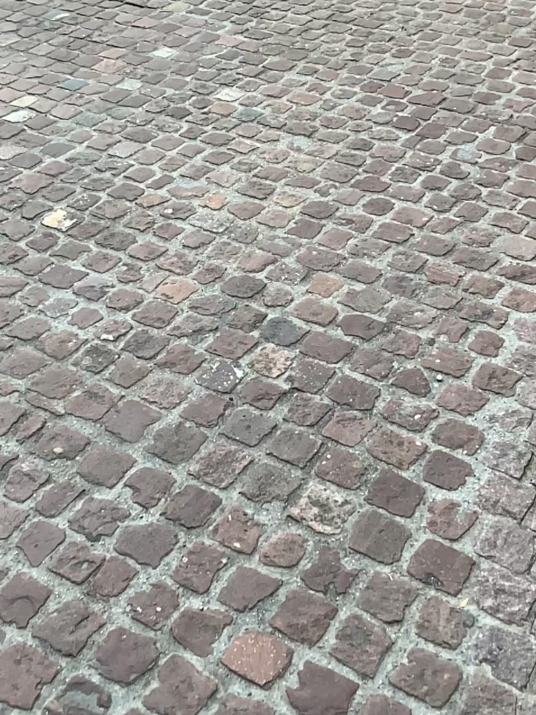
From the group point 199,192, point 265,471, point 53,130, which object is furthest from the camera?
point 53,130

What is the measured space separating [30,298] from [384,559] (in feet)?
3.81

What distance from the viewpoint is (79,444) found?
194 cm

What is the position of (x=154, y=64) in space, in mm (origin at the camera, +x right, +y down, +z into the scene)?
(-440, -1143, 3611)

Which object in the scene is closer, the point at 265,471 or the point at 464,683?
the point at 464,683

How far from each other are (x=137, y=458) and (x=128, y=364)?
309mm

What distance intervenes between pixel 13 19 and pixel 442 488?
3.18 m

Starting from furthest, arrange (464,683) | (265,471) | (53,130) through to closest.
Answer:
(53,130) > (265,471) > (464,683)

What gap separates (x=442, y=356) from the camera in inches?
85.3

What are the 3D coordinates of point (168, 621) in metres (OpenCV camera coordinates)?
(-0.17, 0.44, 1.60)

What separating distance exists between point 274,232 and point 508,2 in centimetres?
219

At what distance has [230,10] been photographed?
411 centimetres

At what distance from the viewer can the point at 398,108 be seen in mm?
3225

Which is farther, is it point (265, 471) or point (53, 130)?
point (53, 130)

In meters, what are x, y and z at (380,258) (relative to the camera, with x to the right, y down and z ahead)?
(0.30, -0.26, 2.49)

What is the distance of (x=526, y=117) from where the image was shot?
3.16m

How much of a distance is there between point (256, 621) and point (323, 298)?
0.97 meters

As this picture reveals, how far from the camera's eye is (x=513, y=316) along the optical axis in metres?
2.29

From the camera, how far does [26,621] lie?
5.25 ft

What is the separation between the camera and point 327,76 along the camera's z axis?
346 centimetres

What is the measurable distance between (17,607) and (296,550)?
0.50m

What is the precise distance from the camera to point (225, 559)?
5.59 ft

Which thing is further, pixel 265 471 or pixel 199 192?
pixel 199 192
